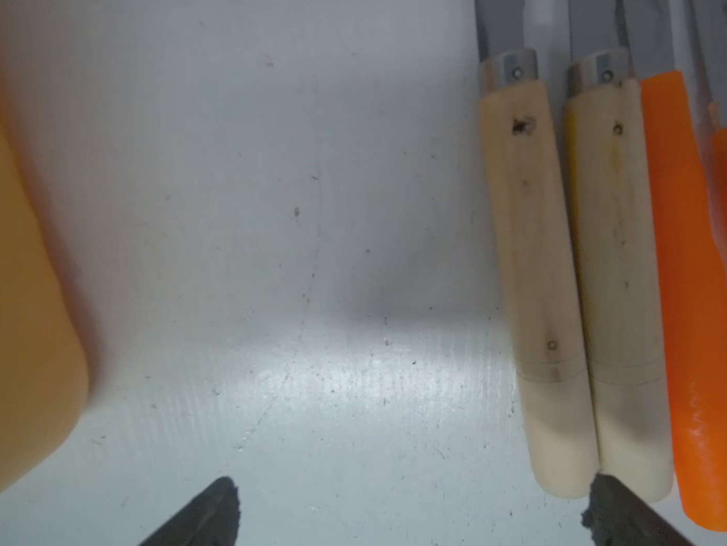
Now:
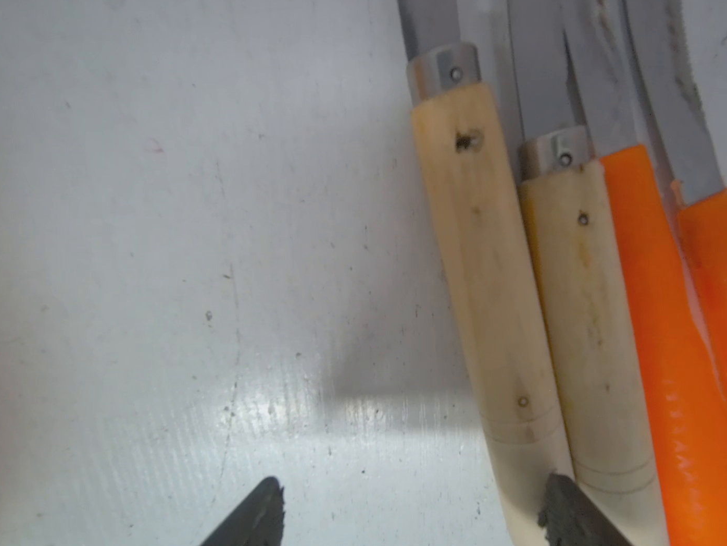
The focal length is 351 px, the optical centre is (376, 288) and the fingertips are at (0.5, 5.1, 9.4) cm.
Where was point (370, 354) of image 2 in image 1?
[429, 255]
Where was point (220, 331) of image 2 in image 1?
[304, 226]
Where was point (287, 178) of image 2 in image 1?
[372, 93]
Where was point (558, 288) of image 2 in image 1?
[593, 192]
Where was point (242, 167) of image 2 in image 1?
[336, 82]
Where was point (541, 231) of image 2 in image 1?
[579, 140]
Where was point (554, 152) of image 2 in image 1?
[597, 69]
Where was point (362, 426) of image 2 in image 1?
[415, 322]
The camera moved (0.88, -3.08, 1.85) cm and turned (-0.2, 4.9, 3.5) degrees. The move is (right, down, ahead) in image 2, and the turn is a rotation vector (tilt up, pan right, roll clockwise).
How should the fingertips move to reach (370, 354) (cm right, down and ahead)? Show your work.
In image 1: (429, 255)
Lens distortion: small
With the camera's turn undone = (429, 255) rotated by (0.2, -4.9, -3.5) degrees = (397, 252)
Shift in y = 252 - 354 = -102 px
Pixels from centre = 252 - 288 = -36 px
Depth = (focal length * move down - pixels from centre * move ahead) / shift = (351 * (-3.08) - (-36) * 1.85) / (-102) = (-1081.08 - (-66.6)) / (-102) = -1014.48 / (-102) = 9.9 cm
Right of the camera: about -0.2 cm
Down from the camera: about 1.7 cm
Offset = (right, down, depth) - fingertips = (-0.2, 1.7, 9.9) - (0.5, 5.1, 9.4) = (-0.7, -3.4, 0.5) cm
If I closed now, would that point be between the fingertips? no
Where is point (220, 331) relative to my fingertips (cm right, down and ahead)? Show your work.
In image 1: (304, 226)
Lens distortion: small
With the camera's turn undone = (304, 226) rotated by (0.2, -4.9, -3.5) degrees = (268, 229)
Shift in y = 229 - 331 = -102 px
Pixels from centre = 229 - 288 = -59 px
Depth = (focal length * move down - pixels from centre * move ahead) / shift = (351 * (-3.08) - (-59) * 1.85) / (-102) = (-1081.08 - (-109.15)) / (-102) = -971.93 / (-102) = 9.5 cm
Right of the camera = (x - centre x) * depth / focal length = (220 - 376) * 9.5 / 351 = -4.2 cm
Down from the camera = (y - centre y) * depth / focal length = (331 - 288) * 9.5 / 351 = 1.2 cm
Offset = (right, down, depth) - fingertips = (-4.2, 1.2, 9.5) - (0.5, 5.1, 9.4) = (-4.7, -3.9, 0.1) cm
If I closed now, would that point be between the fingertips? no
